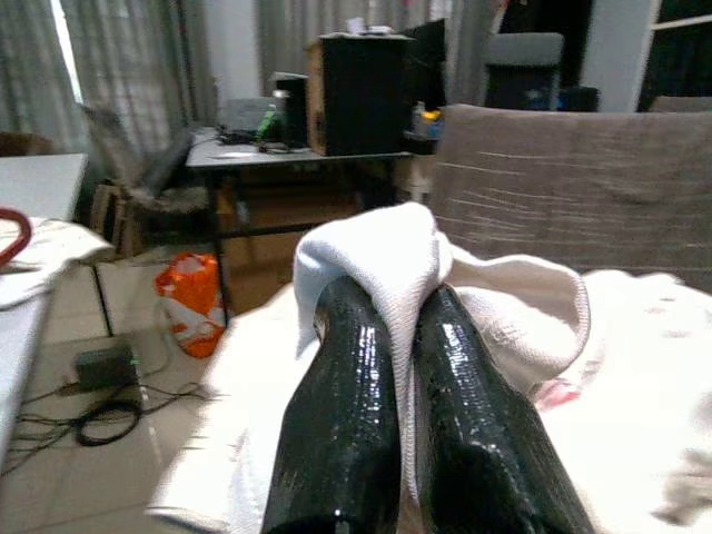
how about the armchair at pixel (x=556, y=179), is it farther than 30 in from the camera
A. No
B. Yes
A
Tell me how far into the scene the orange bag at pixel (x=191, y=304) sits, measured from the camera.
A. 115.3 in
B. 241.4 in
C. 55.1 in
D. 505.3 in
C
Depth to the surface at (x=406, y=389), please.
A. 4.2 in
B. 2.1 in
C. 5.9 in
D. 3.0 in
D
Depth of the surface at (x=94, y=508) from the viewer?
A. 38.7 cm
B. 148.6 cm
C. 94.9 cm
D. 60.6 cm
C
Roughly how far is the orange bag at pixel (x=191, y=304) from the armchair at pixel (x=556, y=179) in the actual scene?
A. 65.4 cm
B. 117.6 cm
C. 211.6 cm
B
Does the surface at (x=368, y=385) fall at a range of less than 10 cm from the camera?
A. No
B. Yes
B
